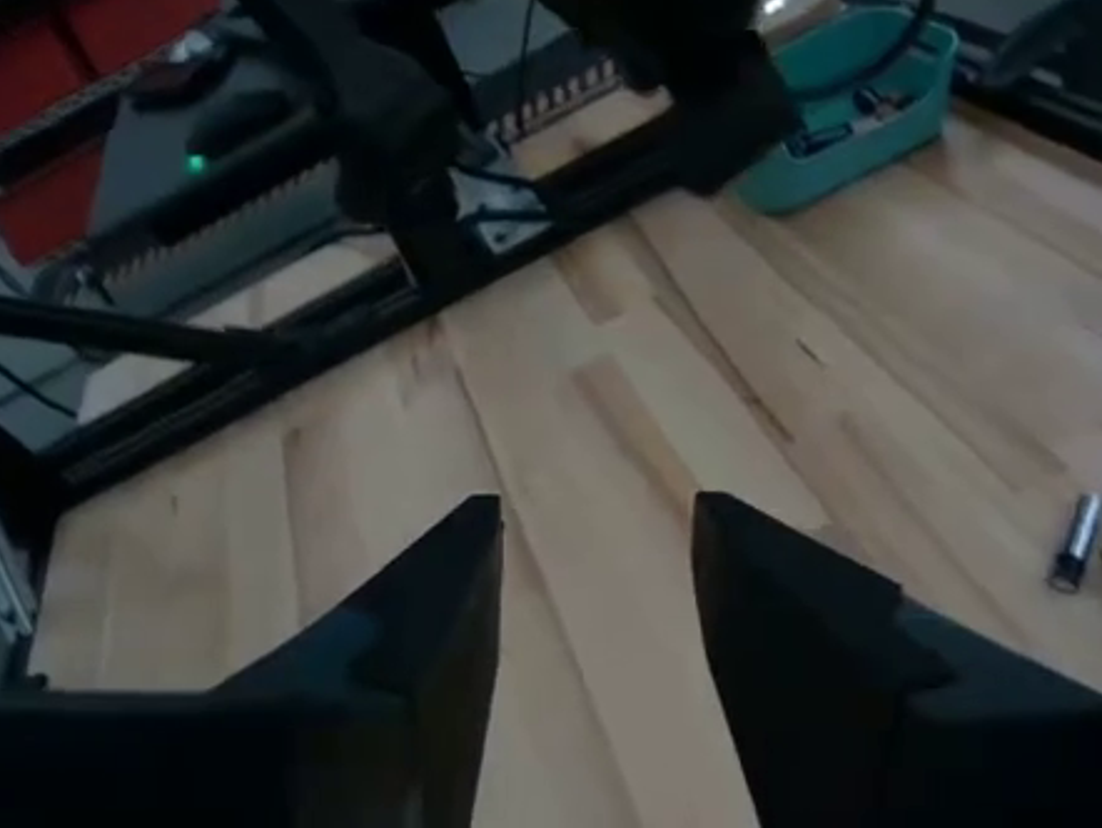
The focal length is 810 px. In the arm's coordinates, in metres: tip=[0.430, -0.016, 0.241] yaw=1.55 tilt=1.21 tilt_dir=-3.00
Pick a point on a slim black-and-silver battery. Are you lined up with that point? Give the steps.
Slim black-and-silver battery: pixel (1070, 557)
Going straight down, the gripper lands: below the picture
Error right in the picture ≈ 0.122 m
Error up in the picture ≈ 0.118 m
Picture right, in the arm's axes = (cos(yaw), sin(yaw)) = (cos(1.55), sin(1.55)) = (0.021, 1.000)
Picture up, in the arm's axes = (-sin(yaw), cos(yaw)) = (-1.000, 0.021)
Move = error right × picture right + error up × picture up = 0.122 × (0.021, 1.000) + 0.118 × (-1.000, 0.021) = (-0.115, 0.124) m
New position = tip + move = (0.430, -0.016) + (-0.115, 0.124) = (0.315, 0.108) m
Distance to move = √((-0.115)² + 0.124²) = 0.169 m
Lined up (within 0.02 m)? 0.169 ≥ 0.02, so no
